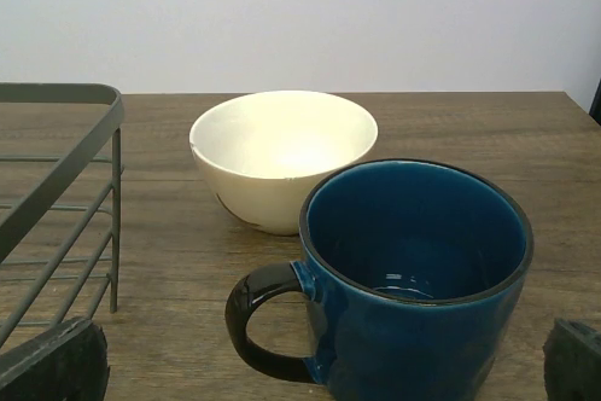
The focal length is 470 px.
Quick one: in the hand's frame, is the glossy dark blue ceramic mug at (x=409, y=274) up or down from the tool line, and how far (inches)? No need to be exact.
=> In the end effector's frame, the vertical correction needed to align with the glossy dark blue ceramic mug at (x=409, y=274) is 3 inches down.
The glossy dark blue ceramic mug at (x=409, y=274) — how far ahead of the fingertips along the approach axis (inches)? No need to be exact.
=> Approximately 5 inches.
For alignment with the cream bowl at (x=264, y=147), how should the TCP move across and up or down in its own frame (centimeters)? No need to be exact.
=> The sideways and vertical offset from the gripper's axis to the cream bowl at (x=264, y=147) is 4 centimeters to the left and 5 centimeters down.
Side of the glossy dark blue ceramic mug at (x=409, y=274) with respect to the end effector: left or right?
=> It's right for the glossy dark blue ceramic mug at (x=409, y=274).
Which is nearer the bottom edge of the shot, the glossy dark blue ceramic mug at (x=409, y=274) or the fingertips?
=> The fingertips are nearer the bottom of the shot than the glossy dark blue ceramic mug at (x=409, y=274).
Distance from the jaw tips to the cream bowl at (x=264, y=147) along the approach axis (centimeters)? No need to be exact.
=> It's 25 centimeters.
